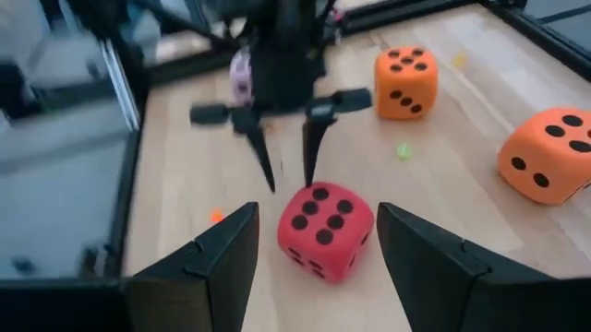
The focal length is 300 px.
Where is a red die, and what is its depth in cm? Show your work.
Pixel: (325, 227)
Edge pixels: (287, 205), (361, 249)
Size in pixels = sqrt((361 - 287)^2 + (249 - 205)^2) = 86 px
True size: about 8.6 cm
Distance = focal length * true size / size in pixels = 300 * 8.6 / 86 = 30.0 cm
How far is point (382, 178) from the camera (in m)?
0.406
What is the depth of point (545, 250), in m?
0.319
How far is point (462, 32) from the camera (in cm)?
57.2
